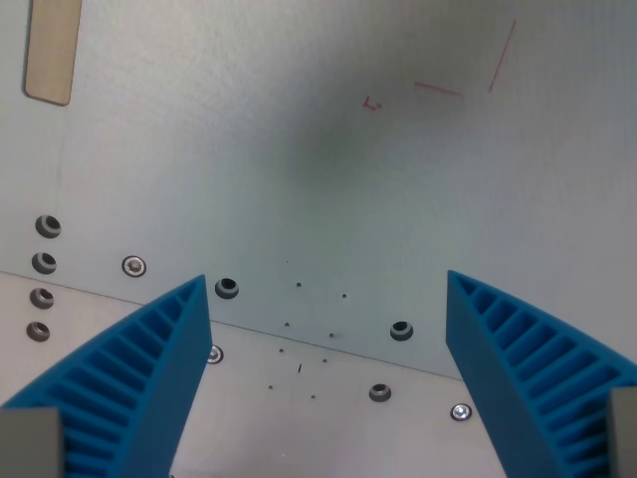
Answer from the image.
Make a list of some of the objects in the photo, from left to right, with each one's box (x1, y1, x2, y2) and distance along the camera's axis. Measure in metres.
brown wooden block: [25, 0, 82, 106], 0.388 m
black rubber grommet: [27, 322, 50, 343], 0.477 m
black rubber grommet: [30, 288, 54, 310], 0.465 m
black rubber grommet: [32, 253, 57, 275], 0.453 m
black rubber grommet: [35, 215, 61, 239], 0.441 m
silver metal screw: [121, 256, 146, 278], 0.453 m
black rubber grommet: [215, 278, 239, 300], 0.460 m
black rubber grommet: [368, 383, 392, 402], 0.493 m
black rubber grommet: [390, 321, 414, 342], 0.472 m
silver metal screw: [450, 403, 473, 421], 0.500 m

